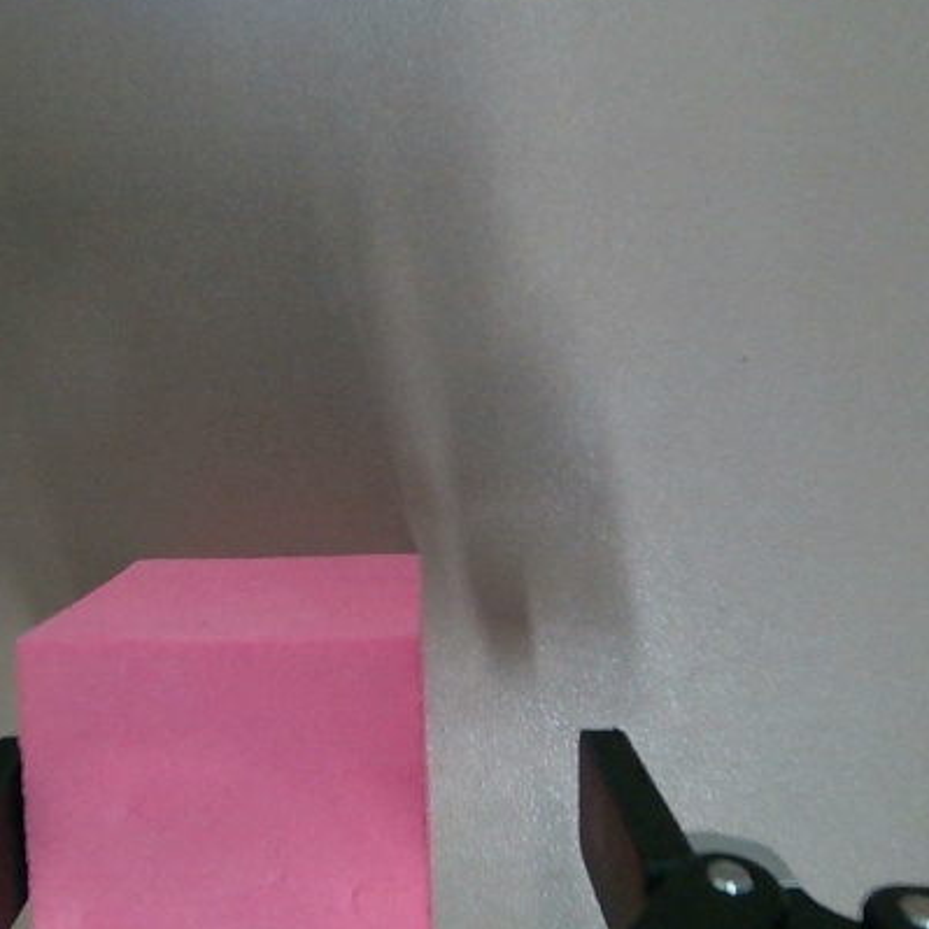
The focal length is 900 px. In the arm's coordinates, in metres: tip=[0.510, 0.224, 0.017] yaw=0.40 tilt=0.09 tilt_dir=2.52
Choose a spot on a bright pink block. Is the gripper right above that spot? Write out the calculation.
Bright pink block: at (224, 764)
Going straight down, the gripper lands at: (316, 743)
Gap right in the picture ≈ -0.009 m
Gap up in the picture ≈ 0.012 m, ignoring height (the point only appears below the landing spot because of the viewpoint)
Picture right, in the arm's axes = (cos(yaw), sin(yaw)) = (cos(0.40), sin(0.40)) = (0.921, 0.389)
Picture up, in the arm's axes = (-sin(yaw), cos(yaw)) = (-0.389, 0.921)
Move = gap right × picture right + gap up × picture up = -0.009 × (0.921, 0.389) + 0.012 × (-0.389, 0.921) = (-0.013, 0.008) m
Goal = tip + move = (0.510, 0.224) + (-0.013, 0.008) = (0.497, 0.232) m
Length of the move = √((-0.013)² + 0.008²) = 0.015 m
Lined up (within 0.02 m)? 0.015 < 0.02, so yes
